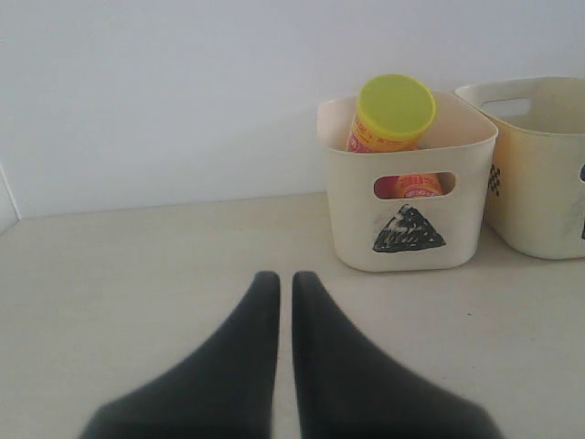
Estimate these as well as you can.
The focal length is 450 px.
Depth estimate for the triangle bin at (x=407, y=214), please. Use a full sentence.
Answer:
The camera sees the triangle bin at (x=407, y=214) at a depth of 44.1 centimetres.
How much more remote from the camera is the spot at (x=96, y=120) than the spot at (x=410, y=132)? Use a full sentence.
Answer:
The range offset of the spot at (x=96, y=120) beyond the spot at (x=410, y=132) is 23.5 centimetres.
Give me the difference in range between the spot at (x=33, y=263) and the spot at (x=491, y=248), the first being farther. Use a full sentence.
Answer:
The additional distance from the camera to the spot at (x=33, y=263), beyond the spot at (x=491, y=248), is 7.7 centimetres.
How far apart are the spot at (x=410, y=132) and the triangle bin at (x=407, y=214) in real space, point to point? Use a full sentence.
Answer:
Between the spot at (x=410, y=132) and the triangle bin at (x=407, y=214), the distance is 8.5 centimetres.
